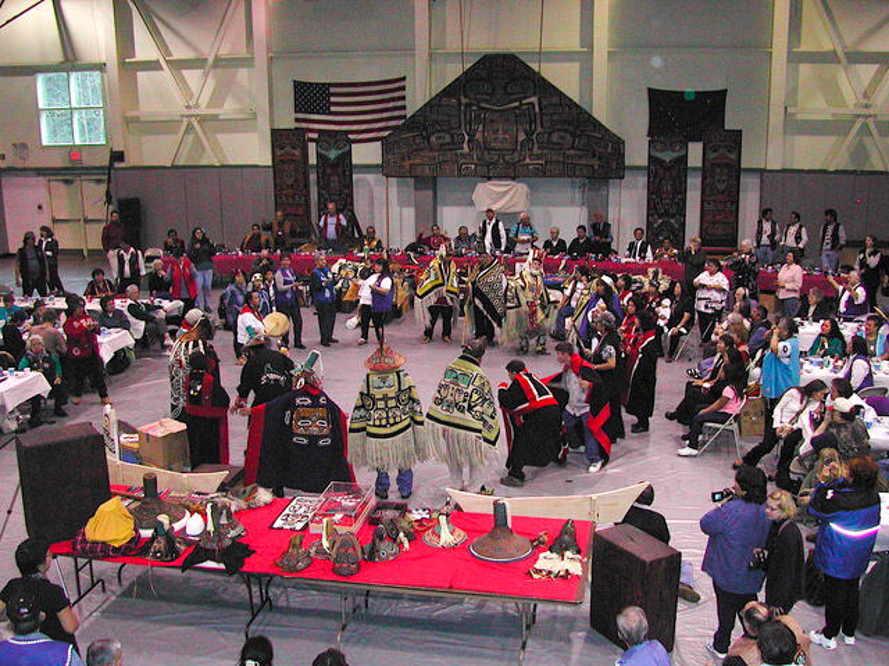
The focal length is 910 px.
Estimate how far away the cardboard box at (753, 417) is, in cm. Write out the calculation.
Opposite edges: (751, 397), (751, 436)
Real span: about 35.3 cm
Span in the image = 436 - 397 = 39 px
Distance from the camera = focal length * real span / span in the image = 910 * 35.3 / 39 = 823.7 cm
